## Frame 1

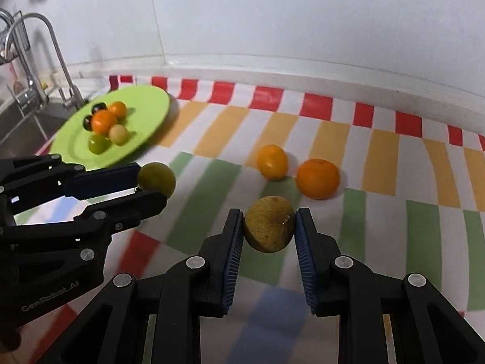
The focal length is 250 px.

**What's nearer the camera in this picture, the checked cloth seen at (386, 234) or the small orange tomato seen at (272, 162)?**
That's the checked cloth.

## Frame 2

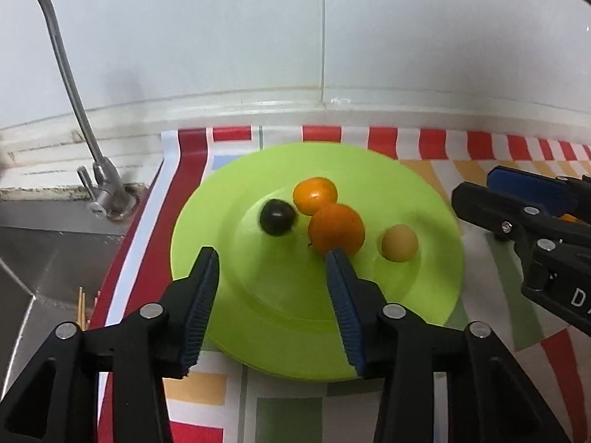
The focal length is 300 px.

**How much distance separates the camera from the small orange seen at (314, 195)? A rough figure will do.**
Close to 23 centimetres.

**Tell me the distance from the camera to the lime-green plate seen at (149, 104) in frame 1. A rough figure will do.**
Estimated at 36 centimetres.

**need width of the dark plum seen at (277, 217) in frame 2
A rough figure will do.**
Roughly 3 centimetres.

